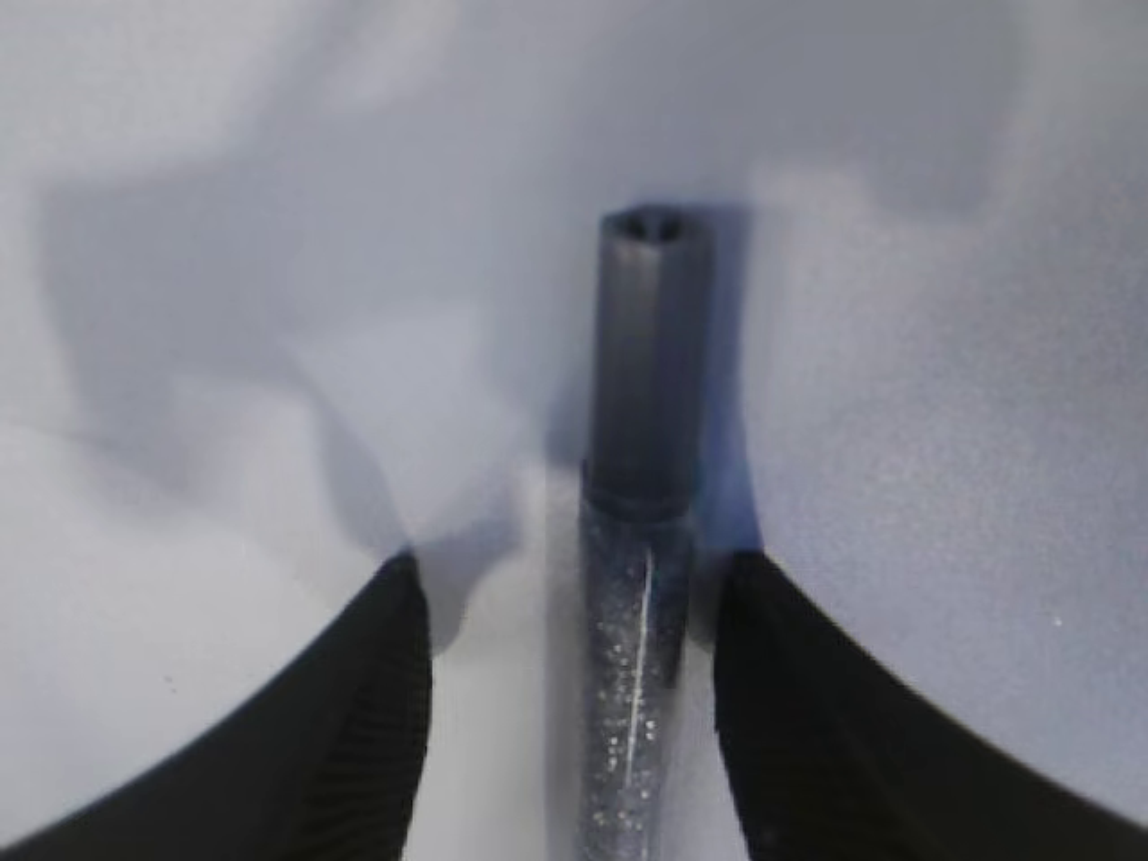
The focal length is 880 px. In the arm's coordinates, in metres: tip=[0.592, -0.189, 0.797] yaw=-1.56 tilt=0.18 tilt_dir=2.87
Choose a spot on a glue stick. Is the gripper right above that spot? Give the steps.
Glue stick: pixel (637, 594)
Spot straight below the gripper: (568, 581)
Gap right in the image ≈ 0.009 m
Gap up in the image ≈ 0.010 m
Image right, in the arm's axes = (cos(yaw), sin(yaw)) = (cos(-1.56), sin(-1.56)) = (0.011, -1.000)
Image up, in the arm's axes = (-sin(yaw), cos(yaw)) = (1.000, 0.011)
Move = gap right × image right + gap up × image up = 0.009 × (0.011, -1.000) + 0.010 × (1.000, 0.011) = (0.010, -0.009) m
Target = tip + move = (0.592, -0.189) + (0.010, -0.009) = (0.602, -0.198) m
Distance to move = √(0.010² + (-0.009)²) = 0.013 m
Lined up (within 0.02 m)? 0.013 < 0.02, so yes
